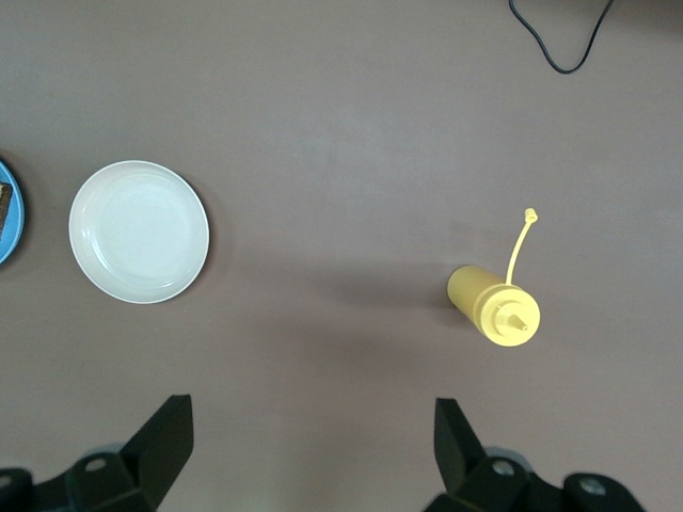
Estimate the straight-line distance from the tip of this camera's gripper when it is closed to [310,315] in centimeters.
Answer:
43.5

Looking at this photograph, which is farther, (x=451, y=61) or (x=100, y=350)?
(x=100, y=350)

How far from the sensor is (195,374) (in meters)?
0.615

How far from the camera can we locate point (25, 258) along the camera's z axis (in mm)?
603

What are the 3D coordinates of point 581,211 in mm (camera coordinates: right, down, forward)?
(325, -63, 562)

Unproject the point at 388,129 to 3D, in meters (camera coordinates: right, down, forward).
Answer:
(0.061, -0.174, 0.559)

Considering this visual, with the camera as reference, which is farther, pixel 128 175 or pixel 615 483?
pixel 128 175

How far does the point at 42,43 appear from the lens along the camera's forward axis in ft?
1.849

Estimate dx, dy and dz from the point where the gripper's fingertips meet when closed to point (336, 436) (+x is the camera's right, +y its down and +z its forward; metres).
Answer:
(0.000, 0.209, 0.455)

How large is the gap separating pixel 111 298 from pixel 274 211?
0.277 m

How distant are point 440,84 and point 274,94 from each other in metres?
0.223

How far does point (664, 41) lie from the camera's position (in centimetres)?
53.1

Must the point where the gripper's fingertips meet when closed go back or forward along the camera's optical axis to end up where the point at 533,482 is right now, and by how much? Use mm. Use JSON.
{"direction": "back", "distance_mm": 62}

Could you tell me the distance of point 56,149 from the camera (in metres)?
0.581

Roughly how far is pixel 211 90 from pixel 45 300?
1.306 ft

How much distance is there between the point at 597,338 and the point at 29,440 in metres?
0.871

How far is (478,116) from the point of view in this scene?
55.2 centimetres

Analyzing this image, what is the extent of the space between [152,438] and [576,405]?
64.1 cm

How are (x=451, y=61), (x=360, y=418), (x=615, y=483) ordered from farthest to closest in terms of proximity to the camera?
1. (x=360, y=418)
2. (x=451, y=61)
3. (x=615, y=483)

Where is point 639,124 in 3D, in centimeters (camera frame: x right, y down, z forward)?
(39.4, -17.8, 54.5)

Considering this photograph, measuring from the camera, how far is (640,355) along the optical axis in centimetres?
58.4

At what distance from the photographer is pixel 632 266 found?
568 millimetres

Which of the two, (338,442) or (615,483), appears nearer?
(615,483)

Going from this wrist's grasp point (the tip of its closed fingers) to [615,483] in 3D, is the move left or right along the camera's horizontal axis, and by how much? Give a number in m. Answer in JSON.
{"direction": "right", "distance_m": 0.074}

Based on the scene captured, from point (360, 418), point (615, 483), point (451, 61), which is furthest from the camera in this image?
point (360, 418)

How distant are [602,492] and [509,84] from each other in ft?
1.831

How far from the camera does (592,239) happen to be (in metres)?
0.566
